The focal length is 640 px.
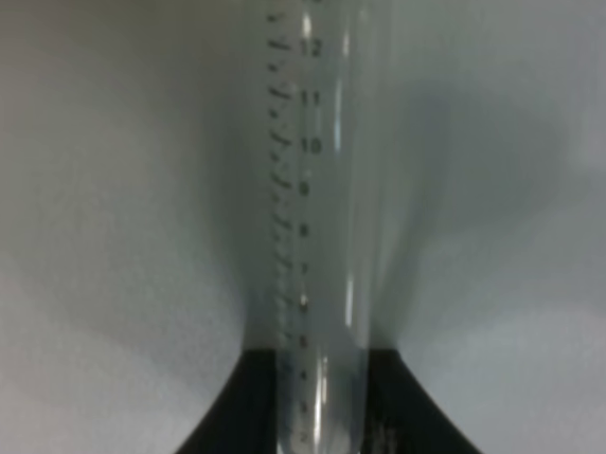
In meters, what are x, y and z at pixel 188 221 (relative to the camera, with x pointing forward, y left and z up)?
(0.115, 0.021, 0.001)

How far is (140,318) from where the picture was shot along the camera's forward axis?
0.12m

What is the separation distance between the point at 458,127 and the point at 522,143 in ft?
0.04

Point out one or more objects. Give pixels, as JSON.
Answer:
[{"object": "test tube", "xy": [317, 188]}]

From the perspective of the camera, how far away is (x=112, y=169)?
4.38 inches

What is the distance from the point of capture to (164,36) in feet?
0.34

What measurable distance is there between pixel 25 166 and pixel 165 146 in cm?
2.4

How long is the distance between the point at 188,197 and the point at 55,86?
0.03 metres

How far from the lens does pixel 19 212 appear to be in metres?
0.11

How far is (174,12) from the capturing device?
10.2cm

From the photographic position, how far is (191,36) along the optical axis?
0.339 ft

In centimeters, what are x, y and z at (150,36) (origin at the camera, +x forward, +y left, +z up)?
(10.3, 2.4, 3.0)

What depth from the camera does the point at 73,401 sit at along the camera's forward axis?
0.13 metres

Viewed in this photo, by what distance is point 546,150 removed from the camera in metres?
0.11

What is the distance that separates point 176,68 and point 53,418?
7.5 cm
